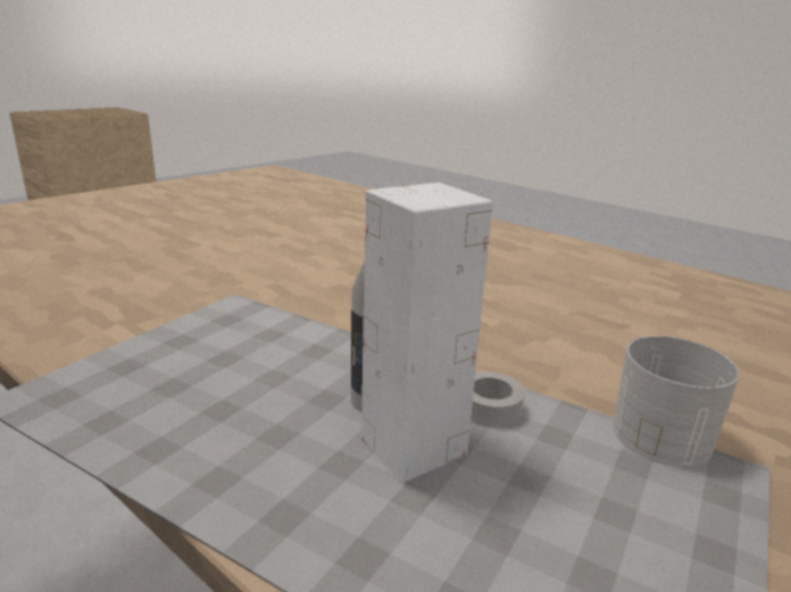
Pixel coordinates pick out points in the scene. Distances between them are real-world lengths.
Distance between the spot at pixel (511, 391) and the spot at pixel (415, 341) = 14.8 cm
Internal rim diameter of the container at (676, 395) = 7.1 cm
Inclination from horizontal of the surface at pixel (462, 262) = 90°
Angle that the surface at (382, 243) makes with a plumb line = 0°
